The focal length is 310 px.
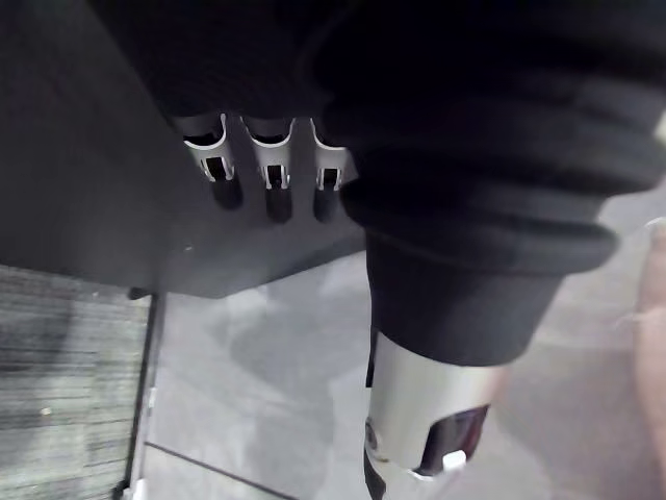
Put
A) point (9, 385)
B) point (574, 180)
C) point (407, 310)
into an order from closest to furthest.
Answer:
1. point (574, 180)
2. point (407, 310)
3. point (9, 385)

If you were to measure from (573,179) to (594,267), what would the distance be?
2.5 cm

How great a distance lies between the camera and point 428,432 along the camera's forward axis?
0.10 m

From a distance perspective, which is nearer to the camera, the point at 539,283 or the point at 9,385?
the point at 539,283

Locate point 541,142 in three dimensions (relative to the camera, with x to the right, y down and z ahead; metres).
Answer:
(0.036, -0.021, 0.056)

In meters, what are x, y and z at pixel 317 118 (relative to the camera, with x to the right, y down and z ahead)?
(-0.005, -0.034, 0.074)

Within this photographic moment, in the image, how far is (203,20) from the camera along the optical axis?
0.05m

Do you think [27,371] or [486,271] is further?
[27,371]

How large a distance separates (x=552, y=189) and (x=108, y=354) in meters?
0.72

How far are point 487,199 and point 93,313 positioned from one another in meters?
0.71

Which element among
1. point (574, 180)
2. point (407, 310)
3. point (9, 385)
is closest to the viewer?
point (574, 180)

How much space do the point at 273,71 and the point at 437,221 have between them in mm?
46

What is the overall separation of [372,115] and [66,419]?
0.70m

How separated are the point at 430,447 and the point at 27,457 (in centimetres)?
66.2

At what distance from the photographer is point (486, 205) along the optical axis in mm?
62

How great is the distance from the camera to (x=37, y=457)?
1.556 feet

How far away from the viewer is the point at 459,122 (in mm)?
55

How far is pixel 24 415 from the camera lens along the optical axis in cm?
47.3

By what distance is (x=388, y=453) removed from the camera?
11.7 centimetres

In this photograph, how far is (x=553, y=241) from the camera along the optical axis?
66 millimetres

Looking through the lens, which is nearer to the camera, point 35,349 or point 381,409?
point 381,409

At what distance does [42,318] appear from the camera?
518mm

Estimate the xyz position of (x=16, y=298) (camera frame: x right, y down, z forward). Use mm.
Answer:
(-518, 60, 497)
